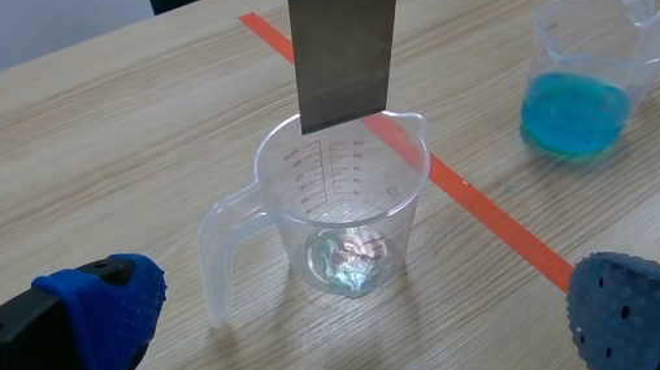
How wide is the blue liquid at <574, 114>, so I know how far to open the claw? 2.9 inches
